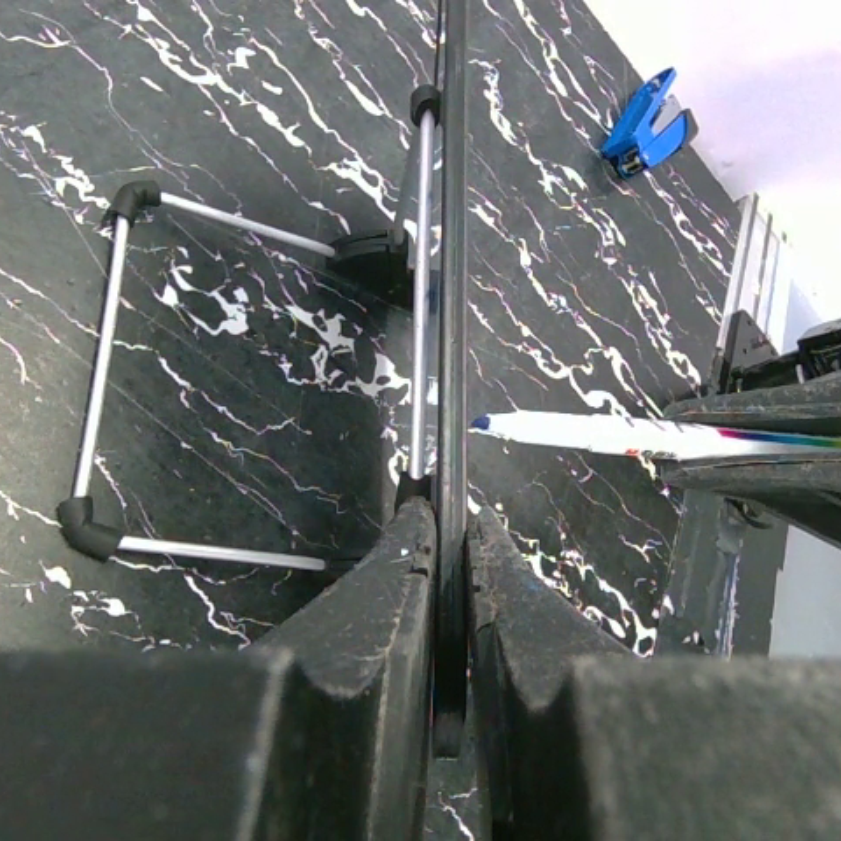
In the gripper's forward direction, the gap from the tips to the marker @ (596, 433) measures forty-one millimetres.
Relative to my fingers, the marker @ (596, 433) is on my right.
